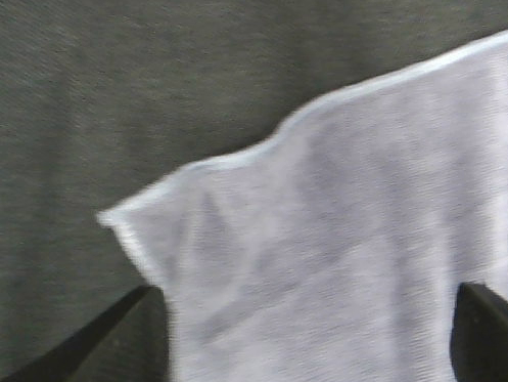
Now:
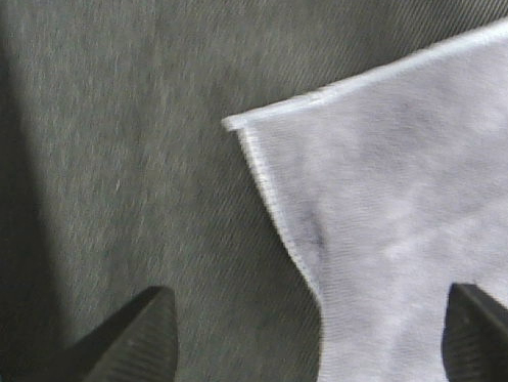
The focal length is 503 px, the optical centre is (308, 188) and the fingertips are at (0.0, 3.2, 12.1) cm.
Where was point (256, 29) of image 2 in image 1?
[178, 72]
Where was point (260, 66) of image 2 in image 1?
[182, 108]
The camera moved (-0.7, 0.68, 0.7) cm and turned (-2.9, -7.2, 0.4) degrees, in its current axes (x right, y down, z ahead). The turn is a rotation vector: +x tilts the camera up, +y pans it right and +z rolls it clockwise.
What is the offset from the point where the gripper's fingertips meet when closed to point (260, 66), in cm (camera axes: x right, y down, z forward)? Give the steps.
In image 1: (182, 108)
Lens distortion: small
With the camera's turn undone = (182, 108) rotated by (2.9, 7.2, -0.4) degrees = (246, 84)
Shift in y = 84 - 66 = 18 px
Pixels from centre = 84 - 188 = -104 px
Depth = (focal length * move down - pixels from centre * move ahead) / shift = (503 * 0.68 - (-104) * 0.7) / 18 = (342.04 - (-72.8)) / 18 = 414.84 / 18 = 23.0 cm
Right of the camera = (x - centre x) * depth / focal length = (260 - 308) * 23.0 / 503 = -2.2 cm
Down from the camera = (y - centre y) * depth / focal length = (66 - 188) * 23.0 / 503 = -5.6 cm
Offset = (right, down, depth) - fingertips = (-2.2, -5.6, 23.0) - (0.0, 3.2, 12.1) = (-2.2, -8.8, 10.9) cm
If I closed now, would that point be between the fingertips? no
